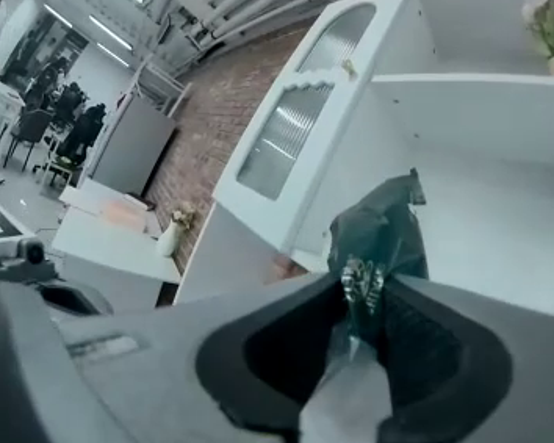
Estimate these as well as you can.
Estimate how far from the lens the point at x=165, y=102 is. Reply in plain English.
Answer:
The camera sees the point at x=165, y=102 at a depth of 334.9 cm.
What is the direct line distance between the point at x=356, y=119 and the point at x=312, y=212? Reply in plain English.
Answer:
The point at x=312, y=212 lies at a distance from the point at x=356, y=119 of about 17.5 cm.
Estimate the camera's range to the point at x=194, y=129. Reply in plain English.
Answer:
In camera coordinates, the point at x=194, y=129 has a depth of 210.6 cm.
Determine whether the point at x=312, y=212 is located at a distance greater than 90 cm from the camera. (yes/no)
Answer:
No
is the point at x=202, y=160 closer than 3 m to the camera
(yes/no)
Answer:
Yes
